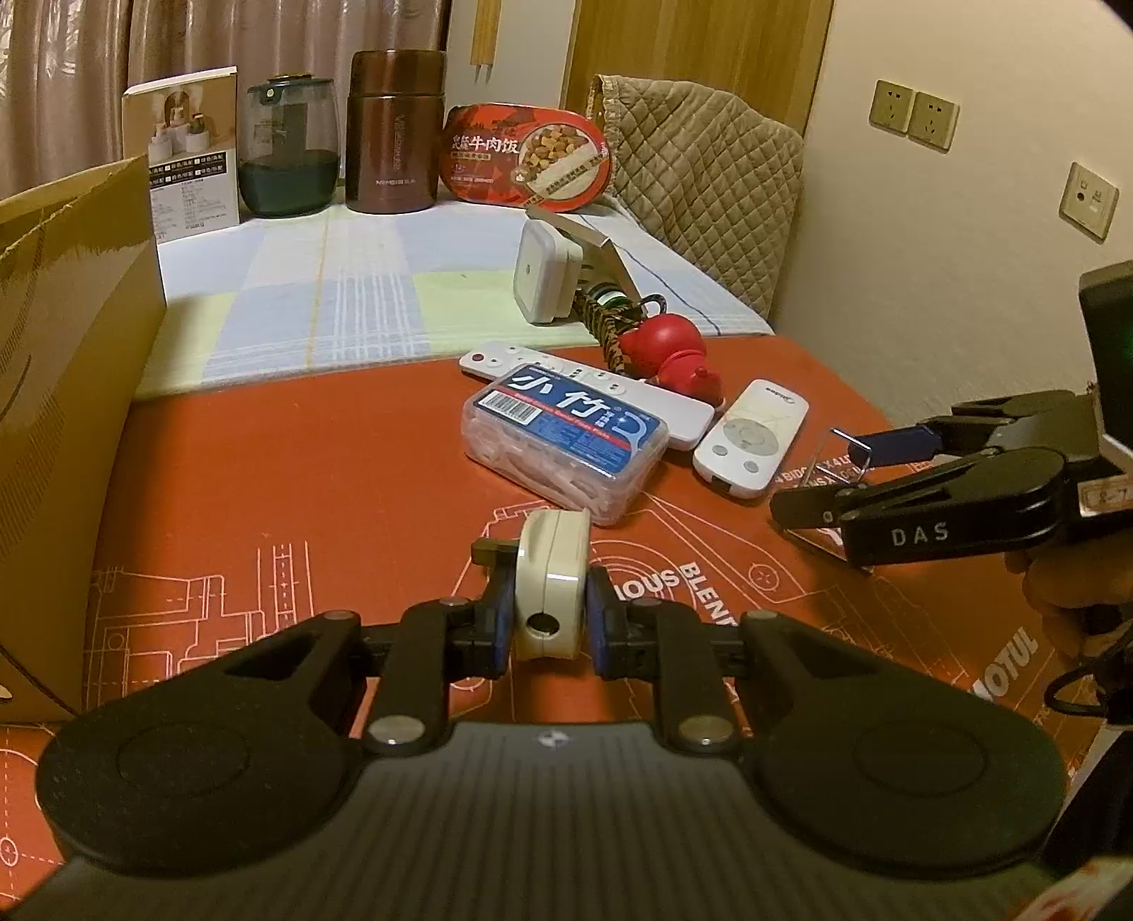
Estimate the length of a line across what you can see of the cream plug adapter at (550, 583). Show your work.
Real size ≈ 4.3 cm
Opposite edges: (546, 657), (555, 509)
Apparent size = √((555 − 546)² + (657 − 509)²) = 148 px
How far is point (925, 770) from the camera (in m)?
0.042
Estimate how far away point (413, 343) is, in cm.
32.4
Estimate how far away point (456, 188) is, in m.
0.580
